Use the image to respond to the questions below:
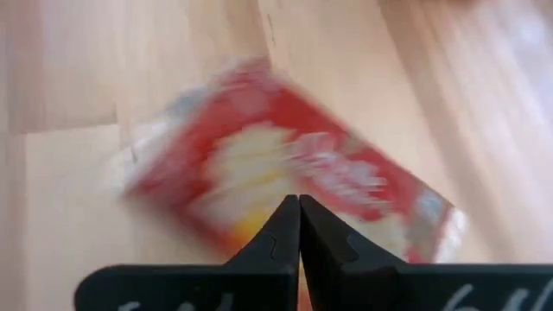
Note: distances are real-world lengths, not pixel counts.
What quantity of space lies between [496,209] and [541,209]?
0.150 feet

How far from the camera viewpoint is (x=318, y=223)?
0.262ft

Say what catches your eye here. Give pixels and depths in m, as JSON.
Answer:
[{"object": "single popcorn bag", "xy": [285, 168], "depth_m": 0.164}]

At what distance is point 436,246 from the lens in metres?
0.18

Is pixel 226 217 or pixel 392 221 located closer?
pixel 226 217

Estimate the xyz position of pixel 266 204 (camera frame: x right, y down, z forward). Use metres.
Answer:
(-0.005, 0.026, 0.154)

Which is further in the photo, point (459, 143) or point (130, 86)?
point (459, 143)

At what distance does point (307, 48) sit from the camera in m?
0.20

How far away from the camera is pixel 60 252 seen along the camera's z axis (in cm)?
12.2

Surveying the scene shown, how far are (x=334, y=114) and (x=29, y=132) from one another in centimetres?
16.7

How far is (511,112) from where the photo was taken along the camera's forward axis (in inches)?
9.40

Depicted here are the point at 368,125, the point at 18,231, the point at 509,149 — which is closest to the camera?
the point at 18,231

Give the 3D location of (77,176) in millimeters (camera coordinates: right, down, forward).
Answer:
(-95, 9, 133)

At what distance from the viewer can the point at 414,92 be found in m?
0.21

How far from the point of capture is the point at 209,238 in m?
0.14

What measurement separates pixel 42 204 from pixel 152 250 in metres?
0.05

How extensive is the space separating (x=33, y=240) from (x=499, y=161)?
0.30m

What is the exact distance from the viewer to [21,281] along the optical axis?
0.12 m
